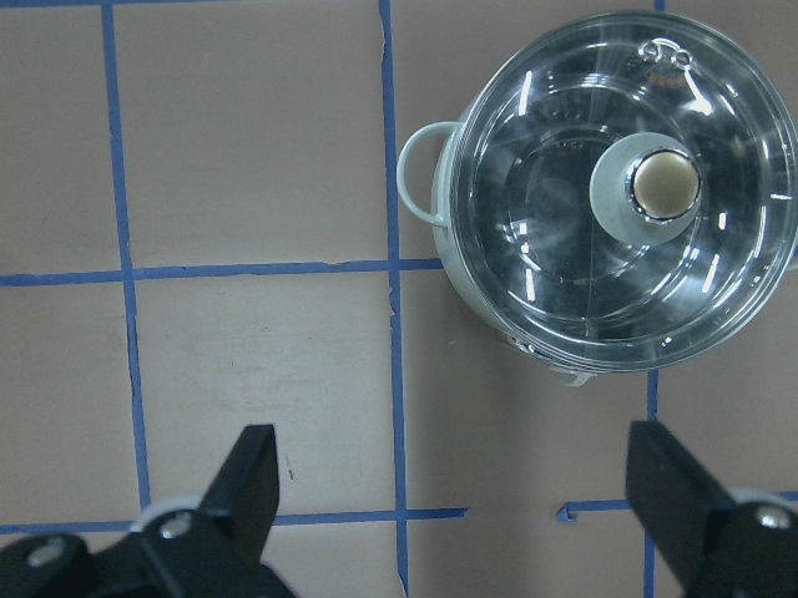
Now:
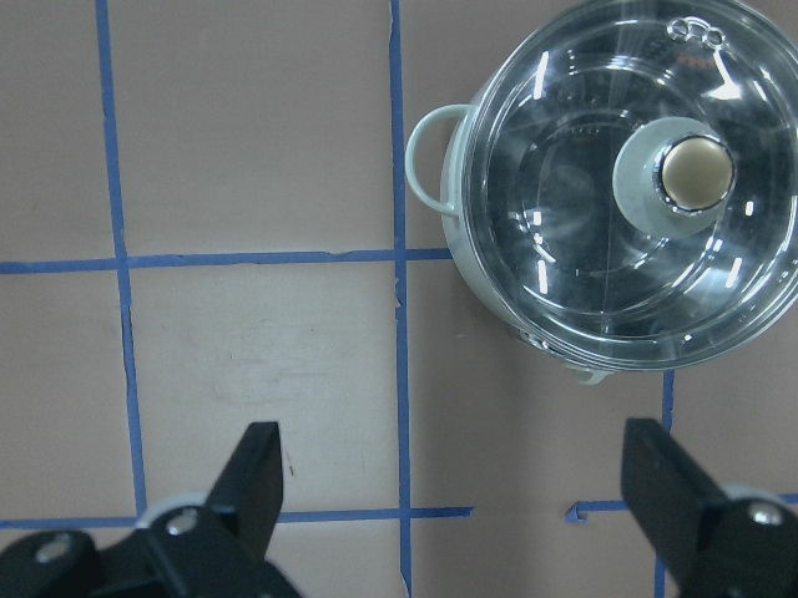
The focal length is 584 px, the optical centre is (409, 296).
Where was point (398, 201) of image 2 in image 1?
[391, 213]
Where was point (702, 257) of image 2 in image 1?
[680, 265]
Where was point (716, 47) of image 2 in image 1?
[685, 68]
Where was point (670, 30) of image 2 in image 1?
[641, 52]
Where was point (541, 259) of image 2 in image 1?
[527, 268]
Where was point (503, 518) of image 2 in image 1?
[495, 519]
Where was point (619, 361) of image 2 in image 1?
[601, 363]
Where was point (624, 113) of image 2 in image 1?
[603, 129]
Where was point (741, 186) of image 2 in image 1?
[712, 196]
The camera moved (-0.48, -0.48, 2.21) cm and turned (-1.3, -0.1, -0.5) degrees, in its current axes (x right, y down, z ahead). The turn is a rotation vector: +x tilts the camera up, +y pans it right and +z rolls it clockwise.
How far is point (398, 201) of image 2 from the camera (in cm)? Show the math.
In image 1: (391, 213)
Lens distortion: small
Without the rotation = (391, 213) rotated by (1.3, 0.1, 0.5) degrees = (393, 199)
Disparity in x = 393 - 398 = -5 px, too small to triangulate
Estimated depth ≈ 49.9 cm
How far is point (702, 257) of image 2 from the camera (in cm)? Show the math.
In image 1: (680, 265)
Lens distortion: small
Without the rotation = (680, 265) rotated by (1.3, 0.1, 0.5) degrees = (682, 254)
Disparity in x = 682 - 702 = -20 px
Pixels from centre = 682 - 409 = 273 px
Depth = (focal length · move right - pixels from centre · move ahead) / disparity = (584 · (-0.48) - 273 · 2.21) / (-20) = (-280.32 - 603.33) / (-20) = -883.65 / (-20) = 44.2 cm
